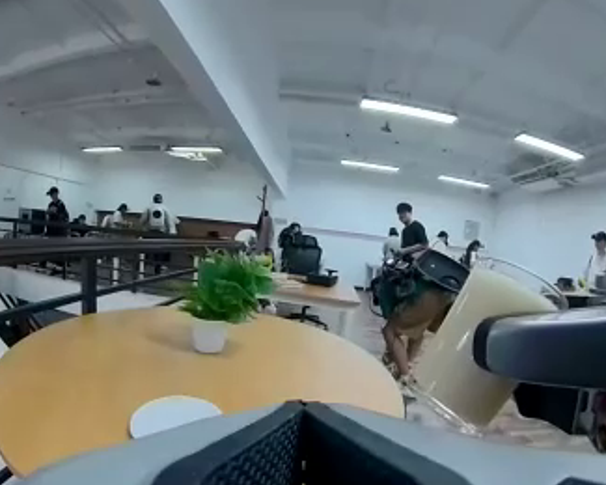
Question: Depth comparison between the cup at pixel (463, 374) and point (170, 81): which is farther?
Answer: It would be point (170, 81).

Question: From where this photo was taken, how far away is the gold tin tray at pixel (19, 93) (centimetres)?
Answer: I can't see the gold tin tray here.

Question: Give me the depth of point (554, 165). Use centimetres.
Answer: Maybe 422.8 centimeters.

